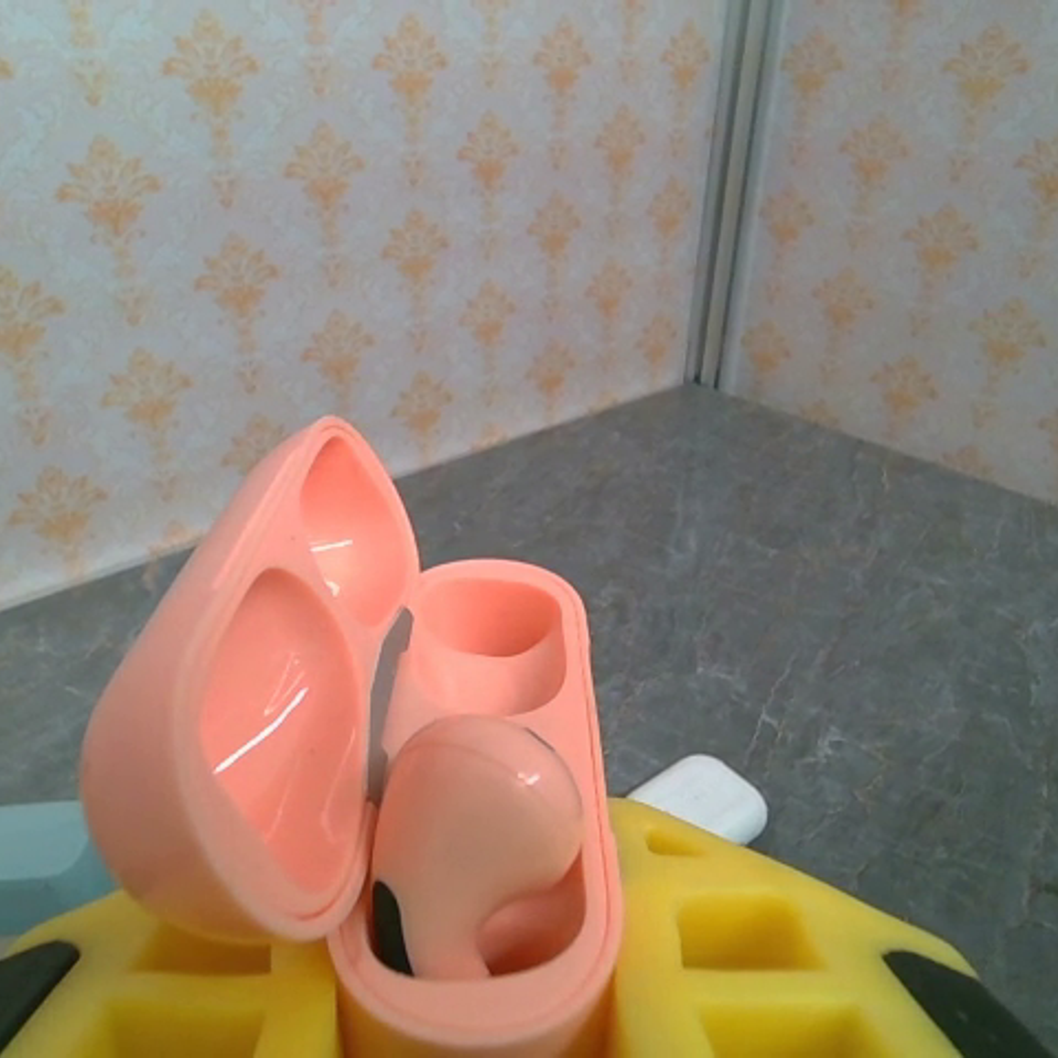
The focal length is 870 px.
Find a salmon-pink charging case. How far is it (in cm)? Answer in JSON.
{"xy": [179, 772], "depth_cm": 5.1}
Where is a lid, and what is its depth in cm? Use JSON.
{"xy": [228, 792], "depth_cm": 5.4}
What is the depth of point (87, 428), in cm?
54.6
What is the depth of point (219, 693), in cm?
6.2
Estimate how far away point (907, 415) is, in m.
0.758
